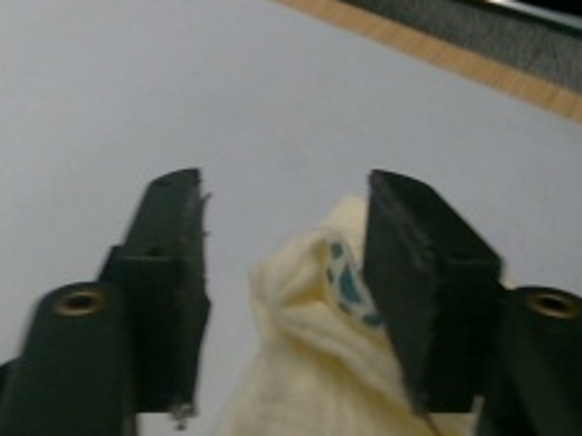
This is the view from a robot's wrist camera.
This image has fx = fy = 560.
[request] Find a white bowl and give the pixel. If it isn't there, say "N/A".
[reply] N/A
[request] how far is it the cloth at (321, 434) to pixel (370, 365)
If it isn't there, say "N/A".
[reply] I'd say 2.2 cm.
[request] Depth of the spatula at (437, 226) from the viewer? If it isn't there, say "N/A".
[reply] N/A
